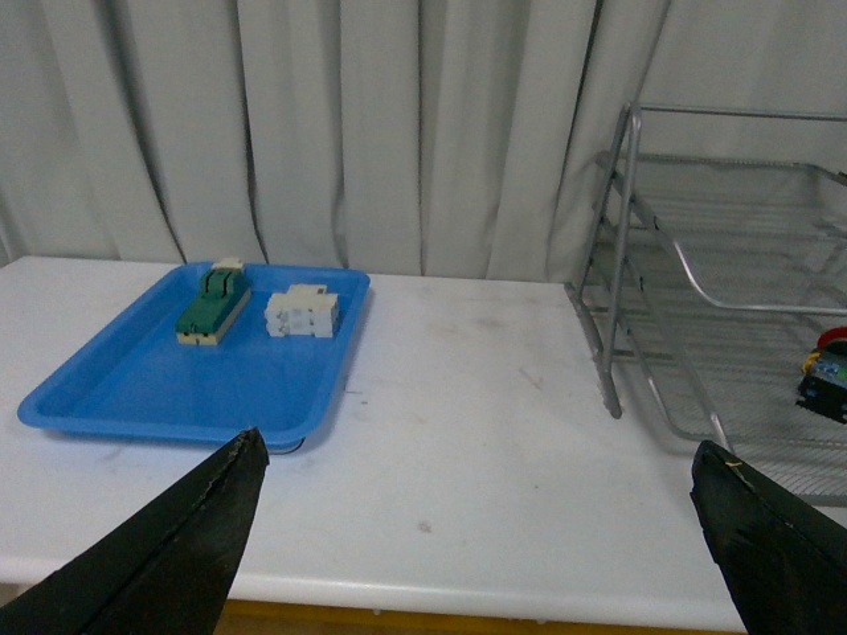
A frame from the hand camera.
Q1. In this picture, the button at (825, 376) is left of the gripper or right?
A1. Right

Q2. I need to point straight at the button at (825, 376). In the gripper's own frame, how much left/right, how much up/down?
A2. 11 in right / 6 in down

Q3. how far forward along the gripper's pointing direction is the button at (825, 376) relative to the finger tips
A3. Around 9 in

